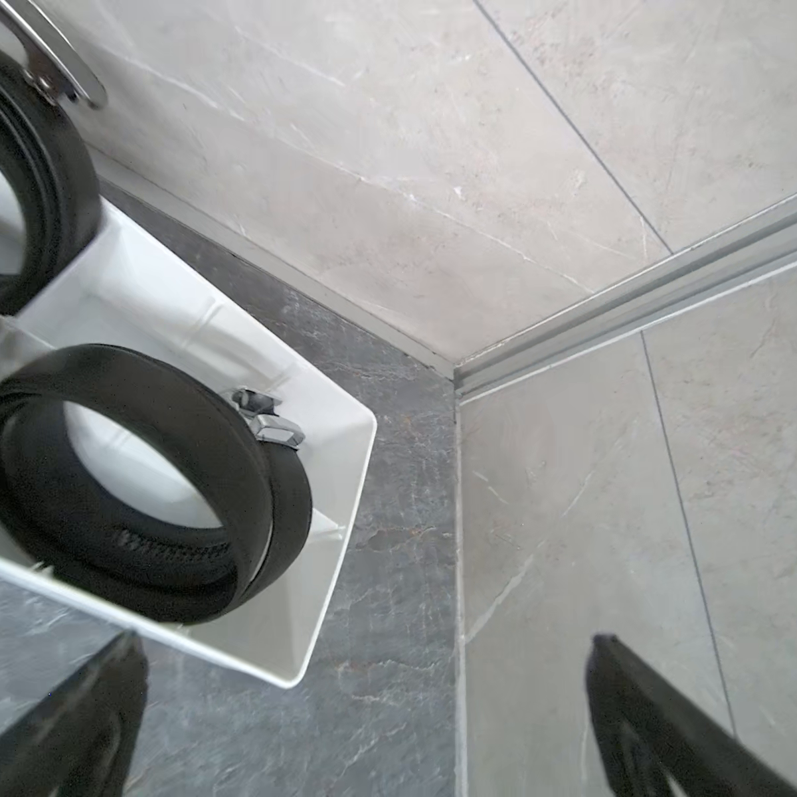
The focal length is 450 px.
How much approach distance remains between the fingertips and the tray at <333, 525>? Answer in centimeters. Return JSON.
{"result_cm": 14.4}
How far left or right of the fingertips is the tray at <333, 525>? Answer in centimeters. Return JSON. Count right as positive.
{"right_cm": -2.9}
